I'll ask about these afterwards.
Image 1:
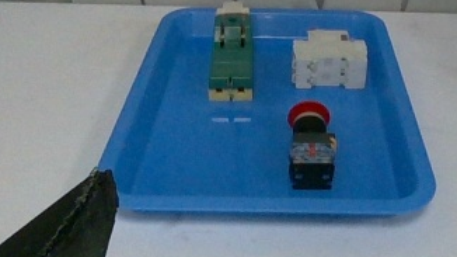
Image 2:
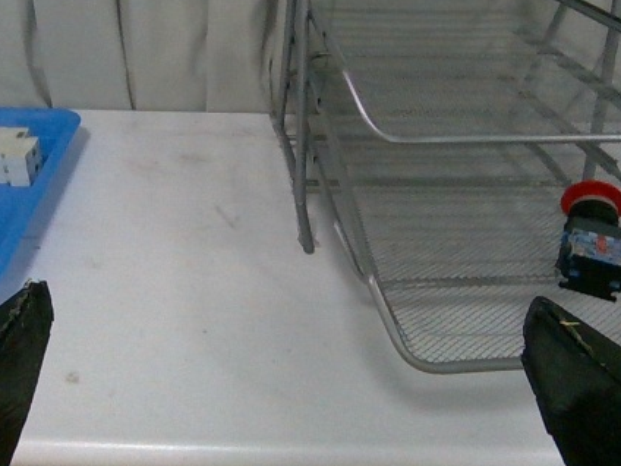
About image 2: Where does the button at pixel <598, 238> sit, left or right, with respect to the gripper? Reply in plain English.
Right, judging by the image.

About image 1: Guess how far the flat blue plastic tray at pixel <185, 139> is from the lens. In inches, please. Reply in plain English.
I'd say 20.1 in.

